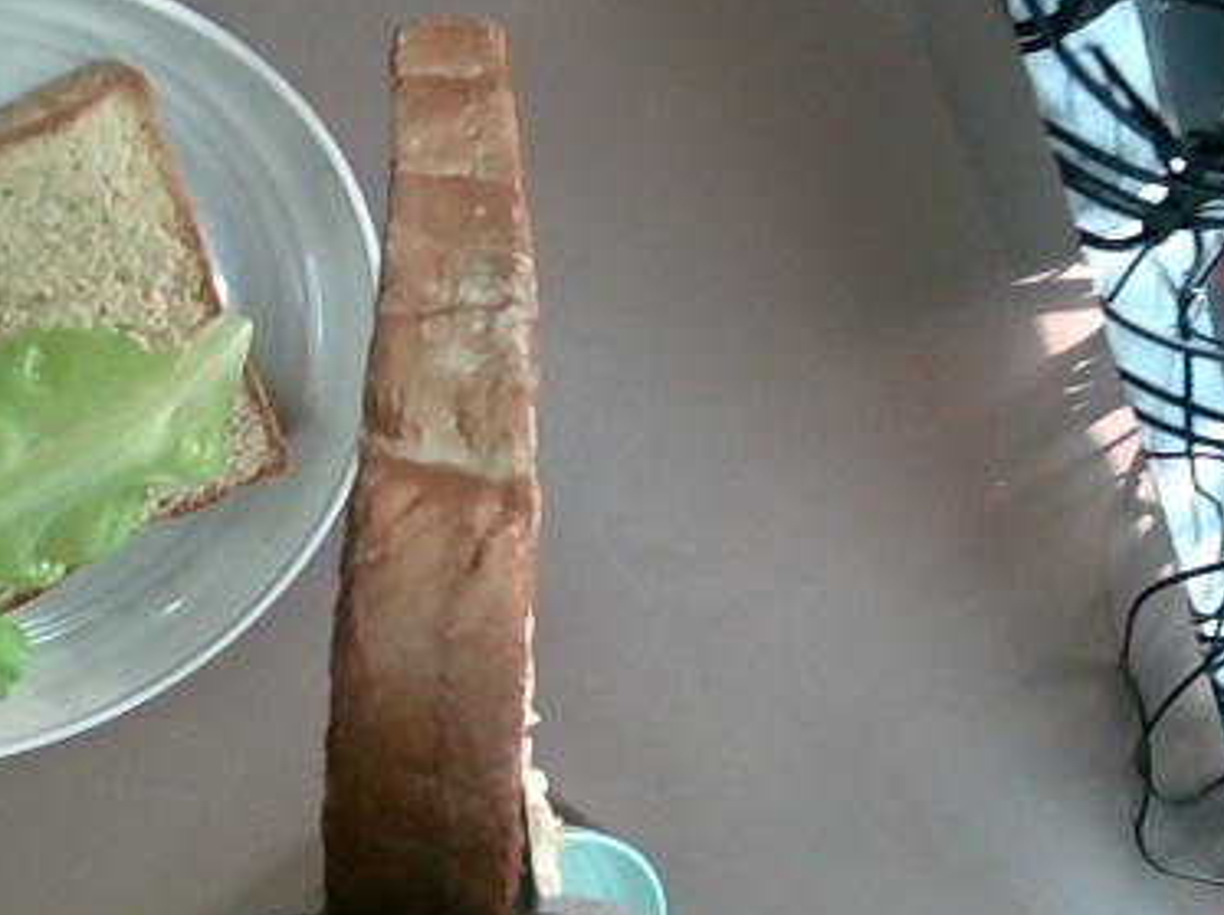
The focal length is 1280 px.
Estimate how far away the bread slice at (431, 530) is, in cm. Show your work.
Physical size ~ 1.7 cm
Edge pixels: (348, 527), (535, 534)
Apparent size = sqrt((535 - 348)**2 + (534 - 527)**2) = 187 px
Distance from the camera = focal length * physical size / apparent size = 1280 * 1.7 / 187 = 11.6 cm
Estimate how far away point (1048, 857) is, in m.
0.881
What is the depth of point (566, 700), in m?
0.504
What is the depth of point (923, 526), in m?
0.604
